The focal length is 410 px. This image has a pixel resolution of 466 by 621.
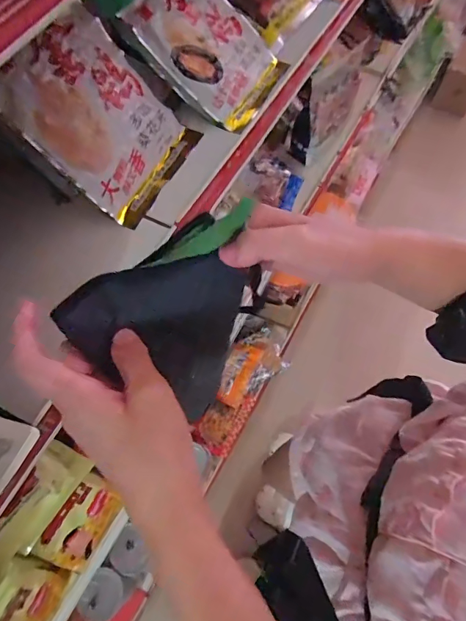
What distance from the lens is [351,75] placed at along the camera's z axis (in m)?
0.879

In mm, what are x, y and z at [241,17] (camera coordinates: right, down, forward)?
(12, -452, 629)

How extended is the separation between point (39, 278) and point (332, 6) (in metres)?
0.680

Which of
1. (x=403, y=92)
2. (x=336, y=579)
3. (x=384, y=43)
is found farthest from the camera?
(x=403, y=92)

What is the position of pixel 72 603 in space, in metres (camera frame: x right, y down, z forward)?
(-0.265, 0.481, 0.671)

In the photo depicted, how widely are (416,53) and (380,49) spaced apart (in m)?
0.432

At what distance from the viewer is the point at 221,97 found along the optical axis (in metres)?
0.595

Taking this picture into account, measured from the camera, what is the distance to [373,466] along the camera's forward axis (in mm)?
377

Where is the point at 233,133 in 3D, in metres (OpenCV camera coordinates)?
(-0.001, -0.261, 0.603)

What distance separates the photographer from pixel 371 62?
1192 mm

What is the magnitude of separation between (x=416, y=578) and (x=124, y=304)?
23.2 cm

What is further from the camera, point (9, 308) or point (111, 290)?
point (9, 308)

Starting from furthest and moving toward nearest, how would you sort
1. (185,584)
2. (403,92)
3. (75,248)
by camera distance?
(403,92) → (75,248) → (185,584)

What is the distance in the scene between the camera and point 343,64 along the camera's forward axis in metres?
0.848

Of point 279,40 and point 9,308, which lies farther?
point 279,40

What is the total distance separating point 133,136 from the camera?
0.540m

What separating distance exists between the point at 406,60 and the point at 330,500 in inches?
63.11

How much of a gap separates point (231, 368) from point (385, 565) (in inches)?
35.97

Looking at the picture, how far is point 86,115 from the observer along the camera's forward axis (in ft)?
1.633

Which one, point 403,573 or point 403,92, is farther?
point 403,92

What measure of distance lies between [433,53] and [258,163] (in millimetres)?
1219

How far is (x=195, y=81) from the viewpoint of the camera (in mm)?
577

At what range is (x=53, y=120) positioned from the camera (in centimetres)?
47.2
